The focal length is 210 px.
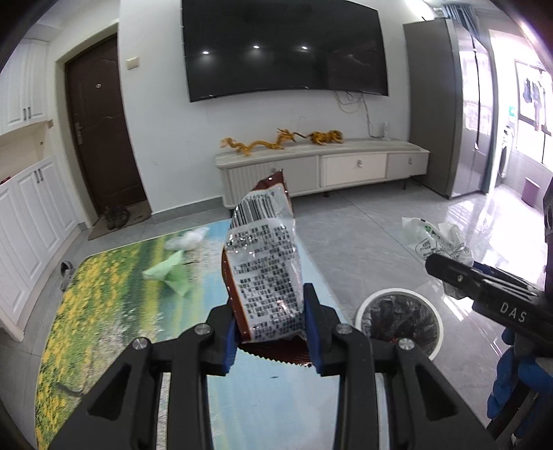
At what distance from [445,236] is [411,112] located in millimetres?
2174

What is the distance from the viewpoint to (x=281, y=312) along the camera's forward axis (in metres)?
0.093

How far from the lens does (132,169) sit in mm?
1743

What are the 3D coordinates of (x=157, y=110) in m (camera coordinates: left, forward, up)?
(0.780, 1.089, 0.821)

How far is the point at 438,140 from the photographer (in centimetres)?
132.7

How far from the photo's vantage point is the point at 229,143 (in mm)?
1215

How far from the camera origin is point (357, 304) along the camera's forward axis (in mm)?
778

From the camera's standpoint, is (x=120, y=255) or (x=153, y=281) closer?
(x=153, y=281)

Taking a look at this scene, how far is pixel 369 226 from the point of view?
121.6cm

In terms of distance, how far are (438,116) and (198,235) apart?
205.6 cm

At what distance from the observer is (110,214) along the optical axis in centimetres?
153.3

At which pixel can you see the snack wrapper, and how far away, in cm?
(266, 273), 10.0 cm

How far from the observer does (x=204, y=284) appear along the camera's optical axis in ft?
1.092

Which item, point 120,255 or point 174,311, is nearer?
point 174,311

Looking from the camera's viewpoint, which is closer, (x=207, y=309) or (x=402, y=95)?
(x=207, y=309)

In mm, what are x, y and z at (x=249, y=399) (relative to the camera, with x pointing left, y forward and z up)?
(26, 180, -182)

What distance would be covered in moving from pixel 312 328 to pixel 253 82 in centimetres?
144.4

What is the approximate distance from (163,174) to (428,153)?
2.239 metres
